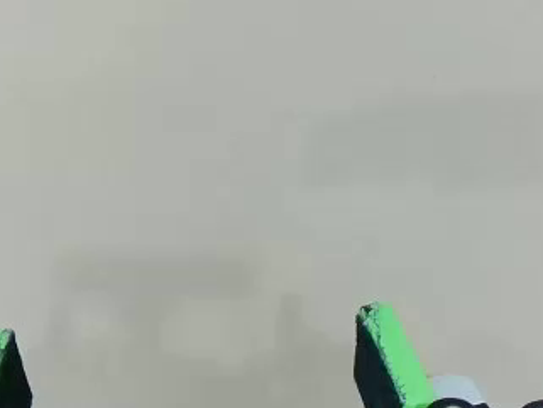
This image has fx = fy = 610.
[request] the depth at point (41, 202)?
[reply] 0.249 metres
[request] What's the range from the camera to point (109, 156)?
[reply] 0.250 metres
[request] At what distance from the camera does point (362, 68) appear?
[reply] 0.252 metres
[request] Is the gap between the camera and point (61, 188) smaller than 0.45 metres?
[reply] yes
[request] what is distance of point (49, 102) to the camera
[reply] 0.251 metres
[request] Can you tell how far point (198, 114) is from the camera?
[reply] 0.251 metres
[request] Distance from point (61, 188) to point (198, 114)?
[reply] 0.066 metres
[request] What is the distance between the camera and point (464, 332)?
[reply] 0.247 metres
